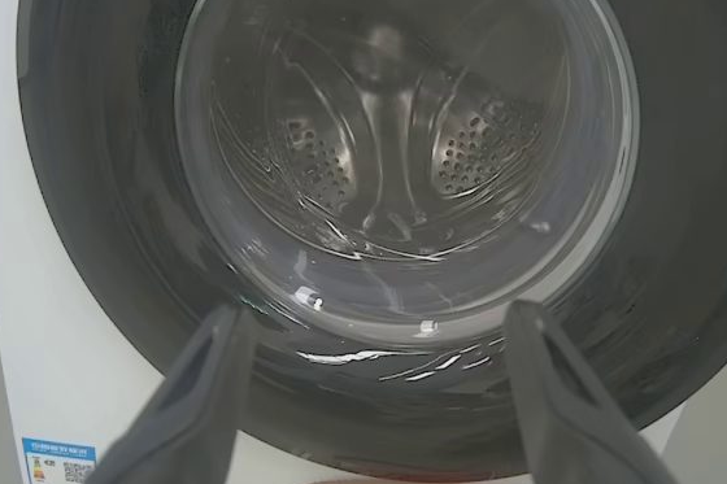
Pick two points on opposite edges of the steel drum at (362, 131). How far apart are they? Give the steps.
Actual size ≈ 32.2 cm
Edges: (200, 218), (607, 0)
Size in pixels = √((607 - 200)² + (218 - 0)²) = 462 px
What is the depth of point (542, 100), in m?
0.450
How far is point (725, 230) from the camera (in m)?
0.396
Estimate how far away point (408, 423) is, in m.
0.507
